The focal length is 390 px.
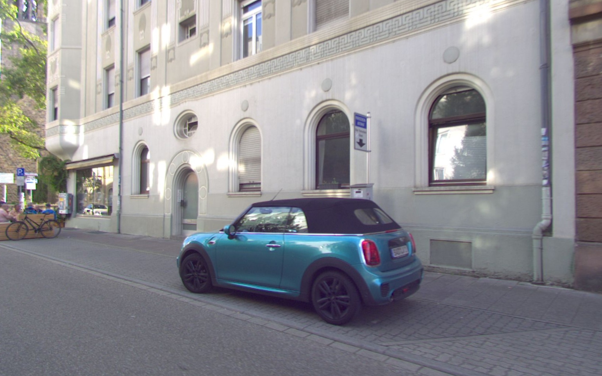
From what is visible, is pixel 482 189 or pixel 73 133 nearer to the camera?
pixel 482 189

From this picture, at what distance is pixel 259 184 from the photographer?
11.4m

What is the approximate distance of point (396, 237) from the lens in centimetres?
467

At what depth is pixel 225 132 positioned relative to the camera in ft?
38.8

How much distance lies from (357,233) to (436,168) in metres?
4.40

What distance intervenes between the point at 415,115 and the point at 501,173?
197 cm

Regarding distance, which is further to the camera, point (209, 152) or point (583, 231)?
point (209, 152)

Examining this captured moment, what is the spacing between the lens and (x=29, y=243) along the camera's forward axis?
44.0 ft

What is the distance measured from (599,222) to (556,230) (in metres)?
0.55

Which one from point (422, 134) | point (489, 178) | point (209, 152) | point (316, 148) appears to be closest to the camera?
point (489, 178)

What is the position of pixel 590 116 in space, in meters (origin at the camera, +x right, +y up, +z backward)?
(4.37, 1.04, -6.10)

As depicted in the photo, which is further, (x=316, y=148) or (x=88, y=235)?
(x=88, y=235)

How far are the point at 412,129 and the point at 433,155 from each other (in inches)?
28.0

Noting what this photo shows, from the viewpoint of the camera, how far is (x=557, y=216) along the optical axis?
6336 millimetres

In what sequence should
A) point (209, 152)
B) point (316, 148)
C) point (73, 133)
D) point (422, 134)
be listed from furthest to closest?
1. point (73, 133)
2. point (209, 152)
3. point (316, 148)
4. point (422, 134)

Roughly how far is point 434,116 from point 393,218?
12.8 ft

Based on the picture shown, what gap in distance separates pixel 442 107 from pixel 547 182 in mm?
2570

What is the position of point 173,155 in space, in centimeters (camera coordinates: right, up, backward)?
(-452, 113, -1362)

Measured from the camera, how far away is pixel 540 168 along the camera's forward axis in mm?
6589

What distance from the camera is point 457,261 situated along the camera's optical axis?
7351mm

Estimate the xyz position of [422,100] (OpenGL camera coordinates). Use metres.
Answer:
(2.44, 1.70, -7.97)

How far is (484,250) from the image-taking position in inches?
275

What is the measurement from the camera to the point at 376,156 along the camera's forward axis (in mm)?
8498
